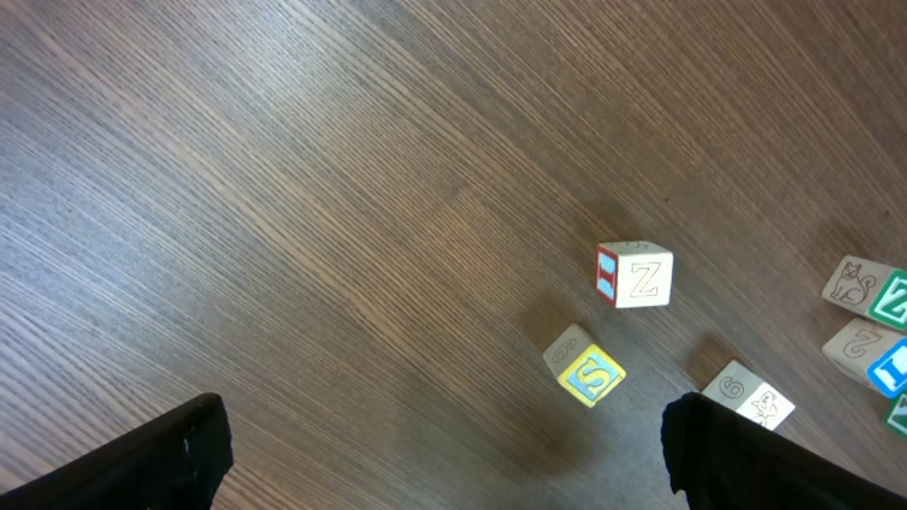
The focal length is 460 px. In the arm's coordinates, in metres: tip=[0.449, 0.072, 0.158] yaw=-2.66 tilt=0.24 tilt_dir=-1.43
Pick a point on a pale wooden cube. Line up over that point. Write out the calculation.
Pale wooden cube: pixel (634, 274)
Spot straight below the gripper: (430, 248)
Error right in the picture: about 0.107 m
Error up in the picture: about -0.009 m
Picture right, in the arm's axes = (cos(yaw), sin(yaw)) = (cos(-2.66), sin(-2.66)) = (-0.886, -0.463)
Picture up, in the arm's axes = (-sin(yaw), cos(yaw)) = (0.463, -0.886)
Move = error right * picture right + error up * picture up = 0.107 * (-0.886, -0.463) + (-0.009) * (0.463, -0.886) = (-0.099, -0.042) m
Target = tip + move = (0.449, 0.072) + (-0.099, -0.042) = (0.350, 0.030) m
Distance to move = sqrt((-0.099)^2 + (-0.042)^2) = 0.108 m
Lined up before moving (within 0.02 m)? 0.108 >= 0.02, so no
